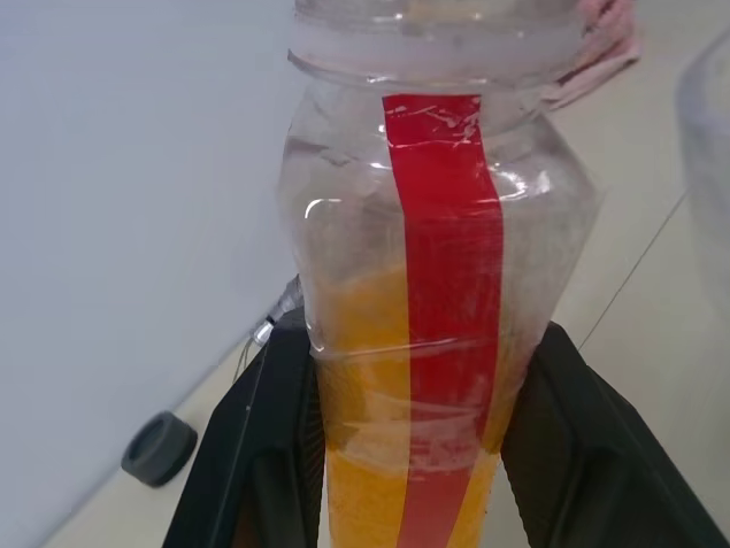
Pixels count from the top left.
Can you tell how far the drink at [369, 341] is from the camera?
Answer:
64mm.
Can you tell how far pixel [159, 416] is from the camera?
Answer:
444mm.
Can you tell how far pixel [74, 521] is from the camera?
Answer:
458mm.
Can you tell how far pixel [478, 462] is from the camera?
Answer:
76mm.
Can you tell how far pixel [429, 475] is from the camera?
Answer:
76mm.
